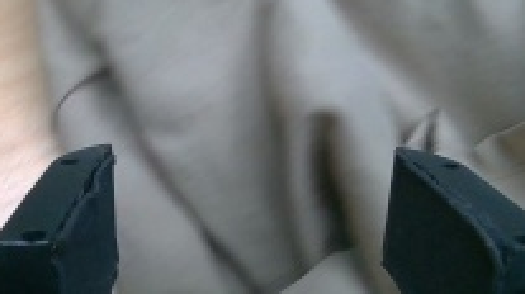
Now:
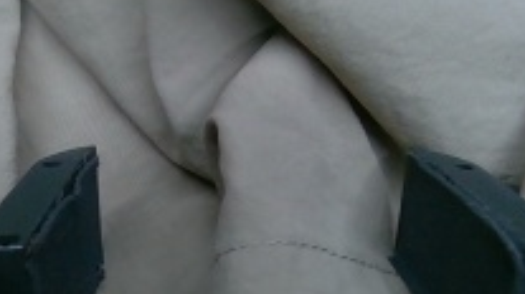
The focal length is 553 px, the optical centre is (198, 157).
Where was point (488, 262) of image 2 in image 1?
on the gripper
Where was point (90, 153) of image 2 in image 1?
on the gripper
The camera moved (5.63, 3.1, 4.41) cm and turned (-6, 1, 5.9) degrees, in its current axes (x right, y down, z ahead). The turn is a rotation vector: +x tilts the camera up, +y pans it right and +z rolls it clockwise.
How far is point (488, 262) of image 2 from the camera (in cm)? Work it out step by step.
Match in image 1: it moves with the camera, so can't triangulate
Depth by eye ≈ 6.9 cm
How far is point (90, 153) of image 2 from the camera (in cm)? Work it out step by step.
Match in image 1: it moves with the camera, so can't triangulate
Depth by eye ≈ 8.8 cm
